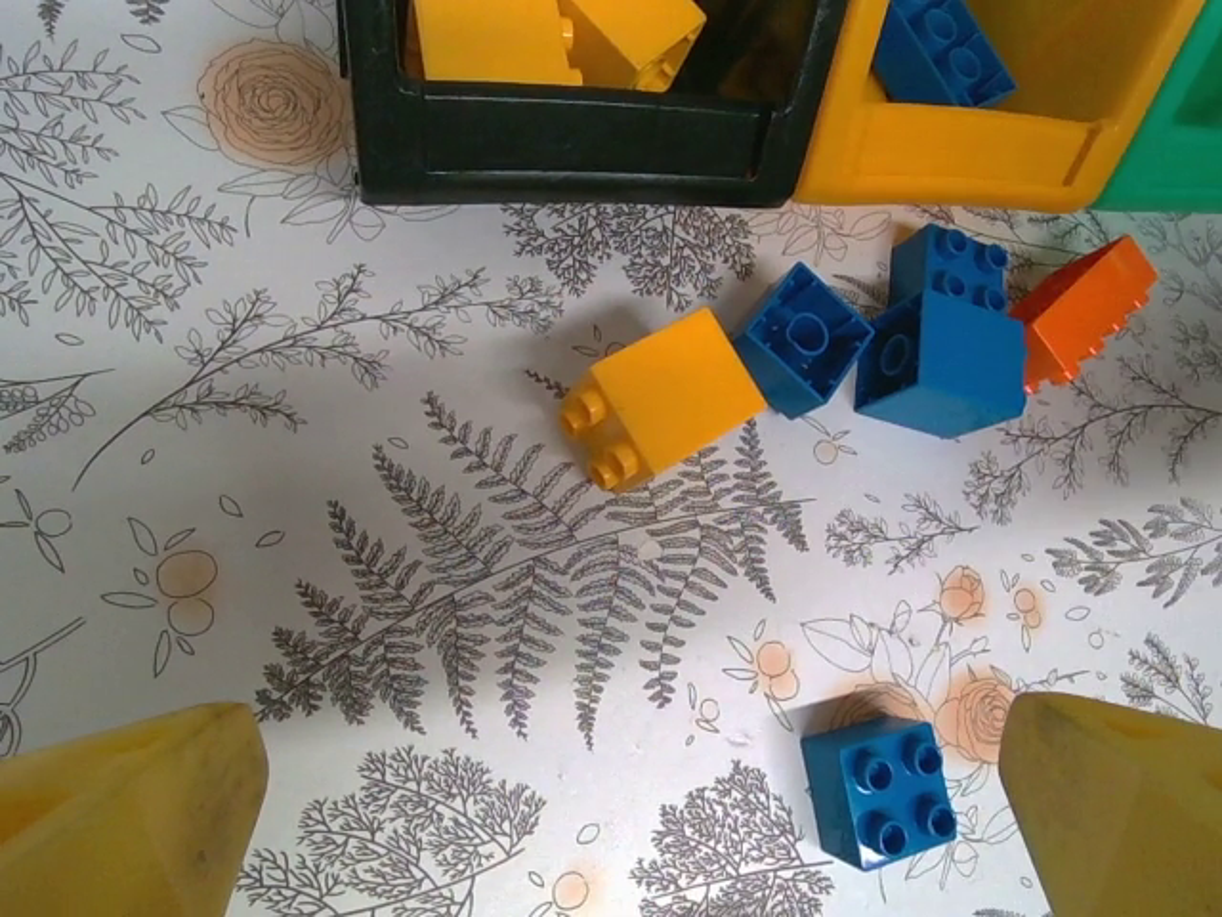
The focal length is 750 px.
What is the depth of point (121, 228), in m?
0.185
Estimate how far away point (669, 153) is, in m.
0.195
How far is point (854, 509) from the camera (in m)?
0.235
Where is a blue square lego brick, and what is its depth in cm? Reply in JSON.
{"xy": [875, 797], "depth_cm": 19.6}
